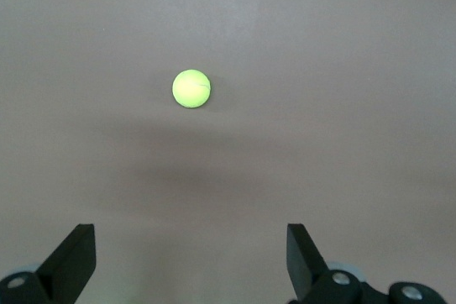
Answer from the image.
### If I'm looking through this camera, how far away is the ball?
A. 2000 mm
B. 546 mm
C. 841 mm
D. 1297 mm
B. 546 mm

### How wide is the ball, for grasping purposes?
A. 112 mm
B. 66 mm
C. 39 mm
B. 66 mm

